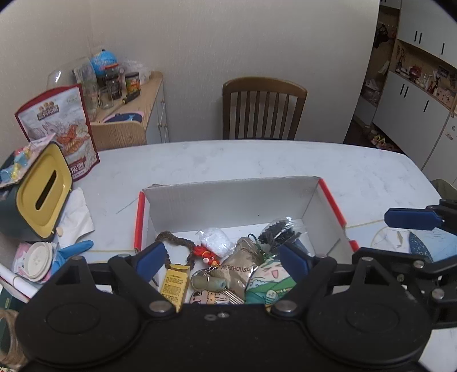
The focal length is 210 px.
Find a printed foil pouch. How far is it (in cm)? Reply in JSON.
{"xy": [238, 266], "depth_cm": 28.0}
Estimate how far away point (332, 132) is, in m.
1.344
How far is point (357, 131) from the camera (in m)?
2.305
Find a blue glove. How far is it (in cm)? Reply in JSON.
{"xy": [62, 255], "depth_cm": 27.6}
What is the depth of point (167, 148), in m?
0.529
